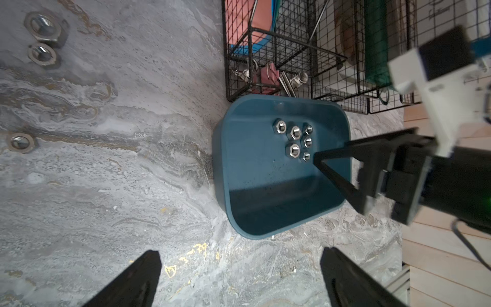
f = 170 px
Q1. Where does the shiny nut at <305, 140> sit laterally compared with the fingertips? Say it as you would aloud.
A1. Right: twelve centimetres

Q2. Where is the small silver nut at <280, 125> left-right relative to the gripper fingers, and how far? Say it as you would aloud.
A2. Right: seven centimetres

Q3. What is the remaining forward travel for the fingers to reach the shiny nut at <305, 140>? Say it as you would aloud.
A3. Twenty-three centimetres

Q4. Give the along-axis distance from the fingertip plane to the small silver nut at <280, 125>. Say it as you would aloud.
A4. Twenty-two centimetres

